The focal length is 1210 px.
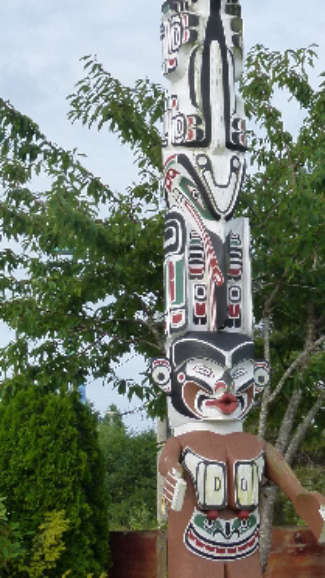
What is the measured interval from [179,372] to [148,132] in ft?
13.8

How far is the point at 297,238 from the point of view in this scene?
11.7 meters

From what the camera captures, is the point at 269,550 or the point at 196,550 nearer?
the point at 196,550

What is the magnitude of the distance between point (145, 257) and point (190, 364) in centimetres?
302

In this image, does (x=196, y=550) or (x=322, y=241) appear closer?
(x=196, y=550)

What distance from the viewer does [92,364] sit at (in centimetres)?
1249

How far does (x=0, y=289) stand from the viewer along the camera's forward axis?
12581 mm

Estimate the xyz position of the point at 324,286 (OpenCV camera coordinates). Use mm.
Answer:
(1618, -23, 12035)

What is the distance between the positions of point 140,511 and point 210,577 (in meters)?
20.7

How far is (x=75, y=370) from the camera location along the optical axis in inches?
482

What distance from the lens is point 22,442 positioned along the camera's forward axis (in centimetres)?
1092

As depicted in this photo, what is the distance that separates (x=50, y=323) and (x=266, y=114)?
11.1 feet

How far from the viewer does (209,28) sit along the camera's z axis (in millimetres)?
10573

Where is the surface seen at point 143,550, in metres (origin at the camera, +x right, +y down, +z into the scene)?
(-0.17, 2.47, 11.55)

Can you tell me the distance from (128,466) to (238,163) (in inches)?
925

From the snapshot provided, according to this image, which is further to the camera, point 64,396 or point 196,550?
point 64,396

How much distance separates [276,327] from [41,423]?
11.4 ft

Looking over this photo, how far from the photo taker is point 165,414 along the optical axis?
41.5ft

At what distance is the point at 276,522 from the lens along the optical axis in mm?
24388

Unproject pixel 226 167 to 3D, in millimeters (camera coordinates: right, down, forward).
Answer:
(542, -1040, 10244)

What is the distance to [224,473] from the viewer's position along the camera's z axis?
913 cm
